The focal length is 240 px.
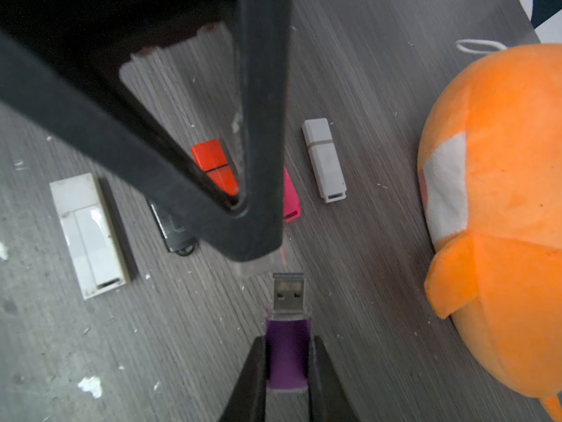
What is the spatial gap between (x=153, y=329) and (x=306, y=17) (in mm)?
230

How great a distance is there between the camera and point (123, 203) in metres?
0.132

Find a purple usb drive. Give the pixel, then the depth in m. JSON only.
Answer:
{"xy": [288, 359], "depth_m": 0.087}

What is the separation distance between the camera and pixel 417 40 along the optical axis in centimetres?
22.2

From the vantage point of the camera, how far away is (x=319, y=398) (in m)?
0.066

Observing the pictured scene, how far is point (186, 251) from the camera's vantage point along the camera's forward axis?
13.2cm

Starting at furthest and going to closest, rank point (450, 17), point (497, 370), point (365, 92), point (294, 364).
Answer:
point (450, 17)
point (365, 92)
point (497, 370)
point (294, 364)

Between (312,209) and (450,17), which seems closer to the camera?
(312,209)

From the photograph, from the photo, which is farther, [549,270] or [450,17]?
[450,17]

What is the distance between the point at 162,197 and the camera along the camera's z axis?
56mm

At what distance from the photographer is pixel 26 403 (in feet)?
0.350

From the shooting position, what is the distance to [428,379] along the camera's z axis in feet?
0.508

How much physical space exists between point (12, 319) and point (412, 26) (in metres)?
0.346

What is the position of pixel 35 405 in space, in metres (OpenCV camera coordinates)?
(-0.108, 0.080, 0.107)

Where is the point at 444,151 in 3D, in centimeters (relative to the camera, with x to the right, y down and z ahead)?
(9.1, -3.1, 12.8)

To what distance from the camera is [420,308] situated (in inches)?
6.47

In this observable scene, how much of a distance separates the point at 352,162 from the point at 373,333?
11.1 centimetres

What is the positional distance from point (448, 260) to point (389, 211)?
0.055m
